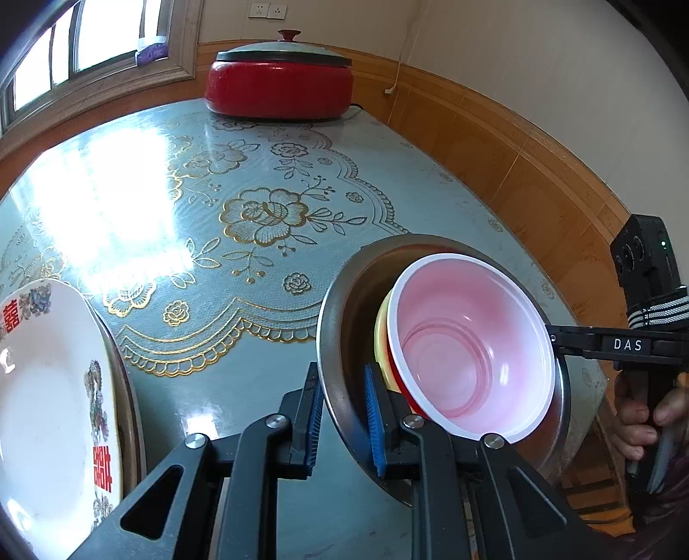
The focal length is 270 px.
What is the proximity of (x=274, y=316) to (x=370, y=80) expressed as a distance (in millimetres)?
1511

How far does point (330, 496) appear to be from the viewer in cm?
12.3

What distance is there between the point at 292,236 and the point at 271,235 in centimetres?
2.0

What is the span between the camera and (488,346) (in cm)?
15.1

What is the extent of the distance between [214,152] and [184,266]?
226mm

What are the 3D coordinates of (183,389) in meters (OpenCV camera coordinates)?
(-0.101, 0.055, 0.138)

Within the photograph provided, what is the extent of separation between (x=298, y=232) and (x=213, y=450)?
0.206 m

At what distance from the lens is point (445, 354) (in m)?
0.154

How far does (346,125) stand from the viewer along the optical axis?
46.7cm

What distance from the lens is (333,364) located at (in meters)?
0.107

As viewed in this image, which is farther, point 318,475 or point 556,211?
point 556,211

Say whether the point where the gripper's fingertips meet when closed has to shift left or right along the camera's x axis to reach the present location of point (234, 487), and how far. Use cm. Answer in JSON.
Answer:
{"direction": "left", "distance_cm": 2.5}

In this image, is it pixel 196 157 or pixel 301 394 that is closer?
pixel 301 394

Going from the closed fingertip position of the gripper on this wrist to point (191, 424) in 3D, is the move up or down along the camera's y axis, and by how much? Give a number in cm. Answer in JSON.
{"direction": "down", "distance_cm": 4.0}

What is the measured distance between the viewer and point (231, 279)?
0.634ft

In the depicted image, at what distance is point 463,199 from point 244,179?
12.75 inches

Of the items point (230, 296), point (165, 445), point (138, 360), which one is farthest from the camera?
point (230, 296)

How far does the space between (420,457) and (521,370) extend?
111 millimetres

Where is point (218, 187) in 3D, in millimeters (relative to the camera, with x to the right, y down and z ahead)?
(-142, -129, 258)

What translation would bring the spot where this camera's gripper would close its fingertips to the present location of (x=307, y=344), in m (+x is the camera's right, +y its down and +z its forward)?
(-0.024, -0.005, 0.046)

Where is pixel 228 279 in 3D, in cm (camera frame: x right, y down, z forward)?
(-8.9, -1.7, 19.2)

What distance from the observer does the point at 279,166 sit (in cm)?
30.7

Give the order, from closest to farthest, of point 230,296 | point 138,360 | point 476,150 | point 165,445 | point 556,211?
point 165,445 → point 138,360 → point 230,296 → point 556,211 → point 476,150

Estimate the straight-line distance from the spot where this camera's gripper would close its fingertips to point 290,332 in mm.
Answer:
62

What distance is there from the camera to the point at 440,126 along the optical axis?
3.396 feet

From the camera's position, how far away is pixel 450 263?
0.144 metres

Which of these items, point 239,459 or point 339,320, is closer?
point 239,459
